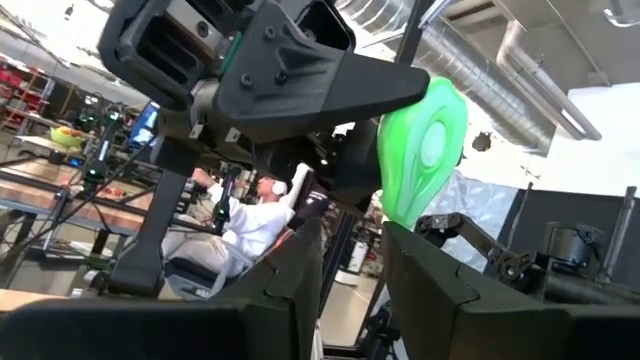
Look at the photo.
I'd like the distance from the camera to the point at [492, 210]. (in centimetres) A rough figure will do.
251 centimetres
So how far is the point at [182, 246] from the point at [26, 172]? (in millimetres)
830 millimetres
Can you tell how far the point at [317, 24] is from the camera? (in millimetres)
206 millimetres
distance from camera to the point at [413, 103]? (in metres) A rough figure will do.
0.12 metres
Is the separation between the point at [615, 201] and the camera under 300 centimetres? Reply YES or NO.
YES
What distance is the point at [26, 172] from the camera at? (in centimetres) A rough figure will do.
152 centimetres
